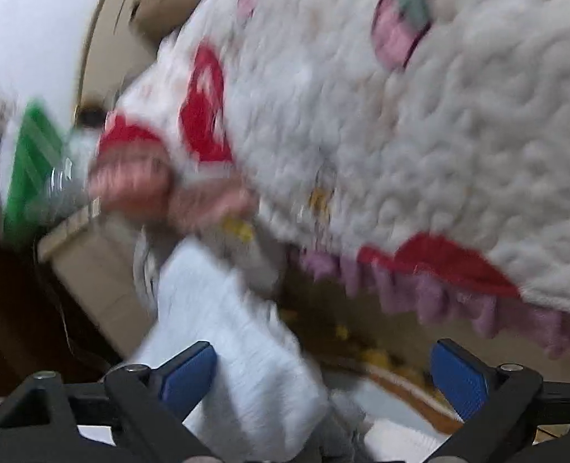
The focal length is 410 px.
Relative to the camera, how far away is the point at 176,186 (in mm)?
398

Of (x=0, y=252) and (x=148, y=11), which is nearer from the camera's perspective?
(x=0, y=252)

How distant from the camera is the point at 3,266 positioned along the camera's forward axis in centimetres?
51.6

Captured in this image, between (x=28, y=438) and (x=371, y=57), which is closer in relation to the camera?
(x=28, y=438)

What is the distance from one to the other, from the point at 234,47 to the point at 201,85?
0.130 metres

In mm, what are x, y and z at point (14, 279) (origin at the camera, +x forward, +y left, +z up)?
(529, 410, -65)

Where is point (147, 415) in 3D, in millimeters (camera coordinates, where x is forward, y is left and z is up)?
(73, 28, -36)

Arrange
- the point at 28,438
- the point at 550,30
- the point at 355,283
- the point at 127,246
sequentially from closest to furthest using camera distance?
the point at 28,438, the point at 550,30, the point at 355,283, the point at 127,246

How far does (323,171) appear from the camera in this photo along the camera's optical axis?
0.440 m

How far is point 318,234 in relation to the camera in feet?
1.676

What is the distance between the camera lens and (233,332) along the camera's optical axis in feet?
0.501

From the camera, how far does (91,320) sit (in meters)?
0.677

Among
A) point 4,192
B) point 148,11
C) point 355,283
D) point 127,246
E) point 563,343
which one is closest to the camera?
point 563,343

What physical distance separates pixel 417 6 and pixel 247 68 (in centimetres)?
30.0

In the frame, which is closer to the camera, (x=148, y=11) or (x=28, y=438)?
(x=28, y=438)

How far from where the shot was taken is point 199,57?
2.031 ft

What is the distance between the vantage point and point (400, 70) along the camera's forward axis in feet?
0.934

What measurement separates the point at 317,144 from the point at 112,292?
0.477 metres

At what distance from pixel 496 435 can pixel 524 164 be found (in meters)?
0.212

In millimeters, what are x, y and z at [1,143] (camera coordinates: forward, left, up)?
(582, 487, 156)

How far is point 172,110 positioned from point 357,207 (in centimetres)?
43.8

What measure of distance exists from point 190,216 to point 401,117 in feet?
0.702

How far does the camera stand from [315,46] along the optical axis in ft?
1.218
